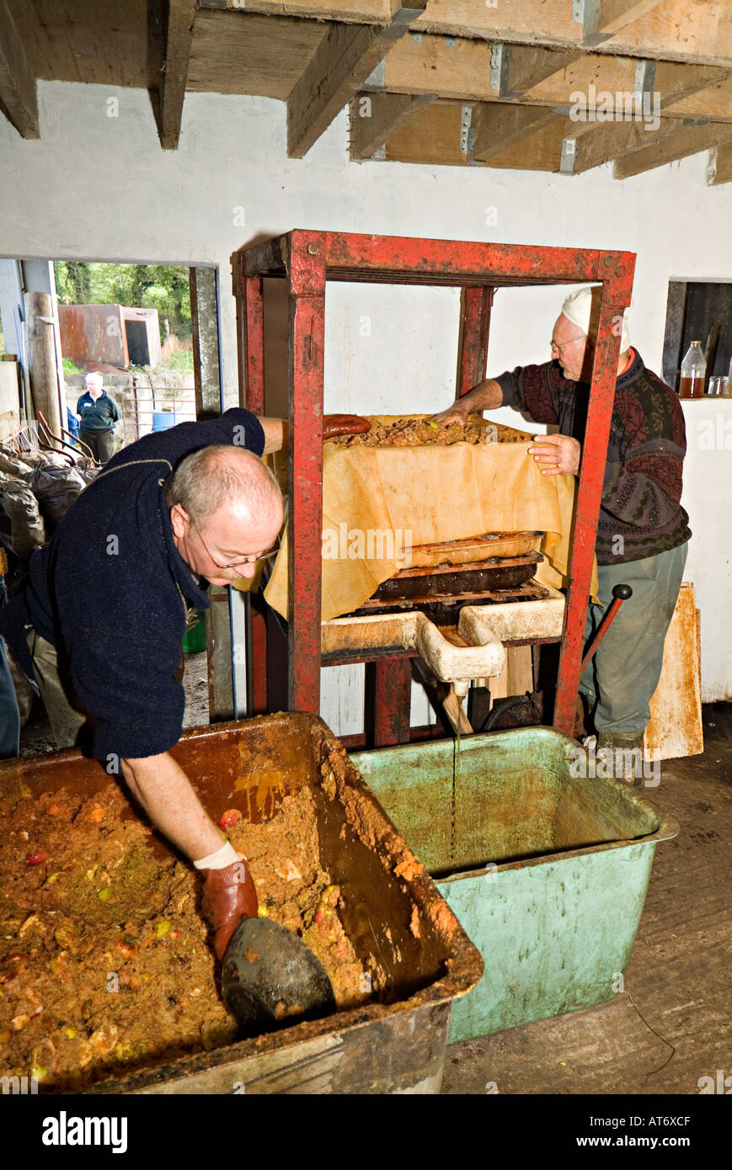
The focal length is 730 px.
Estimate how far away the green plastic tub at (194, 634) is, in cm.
567.2
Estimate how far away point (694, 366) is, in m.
4.574
